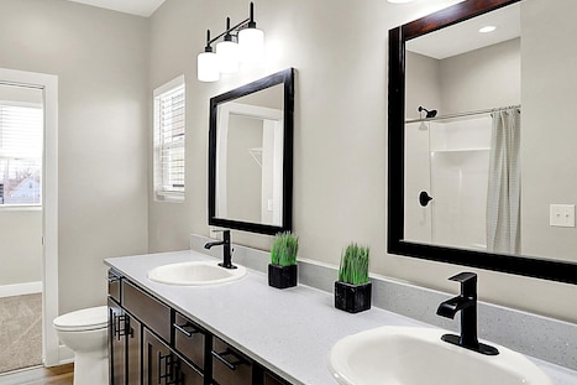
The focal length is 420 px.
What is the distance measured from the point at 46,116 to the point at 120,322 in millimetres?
1805

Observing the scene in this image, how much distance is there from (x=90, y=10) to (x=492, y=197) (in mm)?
3310

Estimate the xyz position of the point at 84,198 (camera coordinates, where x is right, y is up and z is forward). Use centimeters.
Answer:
(-165, -5, 326)

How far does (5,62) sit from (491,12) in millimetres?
3130

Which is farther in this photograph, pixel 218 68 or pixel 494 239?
pixel 218 68

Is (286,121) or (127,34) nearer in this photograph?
(286,121)

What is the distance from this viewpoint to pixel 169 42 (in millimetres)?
3190

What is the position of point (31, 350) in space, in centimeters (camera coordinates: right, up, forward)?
(-211, -130, 331)

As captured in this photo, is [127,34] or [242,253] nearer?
[242,253]

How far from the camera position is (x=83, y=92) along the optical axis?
324 cm

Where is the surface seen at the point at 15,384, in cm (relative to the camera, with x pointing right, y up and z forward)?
(-188, -131, 276)

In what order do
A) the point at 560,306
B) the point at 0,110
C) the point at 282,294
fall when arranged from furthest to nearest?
the point at 0,110 > the point at 282,294 > the point at 560,306

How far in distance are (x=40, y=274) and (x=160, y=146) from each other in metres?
2.87

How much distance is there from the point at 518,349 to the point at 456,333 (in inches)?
6.5

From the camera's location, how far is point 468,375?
1151 mm

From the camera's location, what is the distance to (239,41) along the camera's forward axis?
7.09ft

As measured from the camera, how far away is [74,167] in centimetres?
320

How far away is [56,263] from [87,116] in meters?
1.18

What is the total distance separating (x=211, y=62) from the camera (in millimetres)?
2377

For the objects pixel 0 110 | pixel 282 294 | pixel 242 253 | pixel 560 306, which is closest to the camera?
pixel 560 306

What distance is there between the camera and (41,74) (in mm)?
3039

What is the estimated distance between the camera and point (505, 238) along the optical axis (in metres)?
1.26

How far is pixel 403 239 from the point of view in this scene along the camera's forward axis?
1.53 metres
